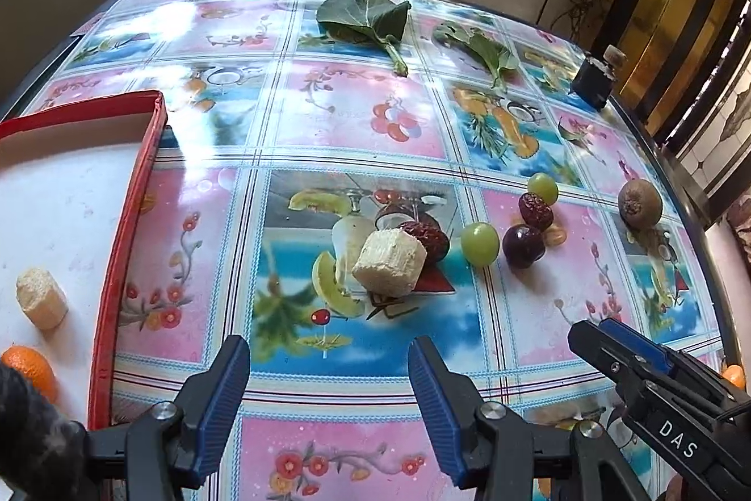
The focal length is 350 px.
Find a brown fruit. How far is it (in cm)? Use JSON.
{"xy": [536, 212], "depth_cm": 20.8}
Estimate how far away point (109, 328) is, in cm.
14.0
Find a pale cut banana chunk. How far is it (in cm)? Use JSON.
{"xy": [390, 261], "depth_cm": 16.1}
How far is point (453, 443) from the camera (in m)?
0.069
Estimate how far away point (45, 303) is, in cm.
13.6
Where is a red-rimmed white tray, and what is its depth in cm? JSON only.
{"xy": [47, 192], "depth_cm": 19.6}
